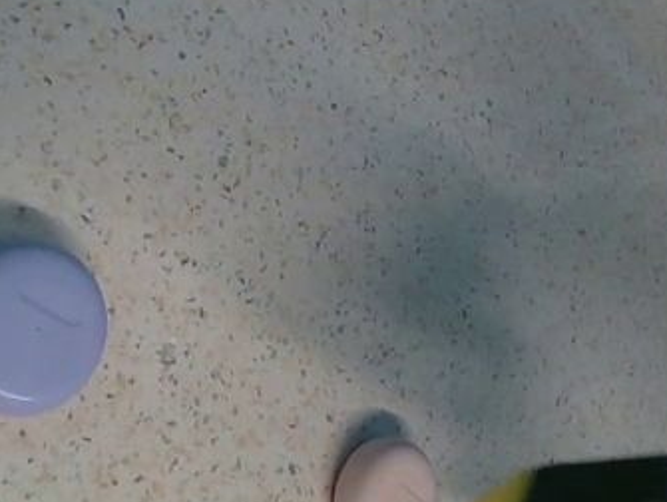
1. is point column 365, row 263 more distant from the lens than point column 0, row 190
yep
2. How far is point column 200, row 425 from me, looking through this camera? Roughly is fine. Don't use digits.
ten inches
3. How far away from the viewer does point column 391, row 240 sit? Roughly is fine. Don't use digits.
thirteen inches
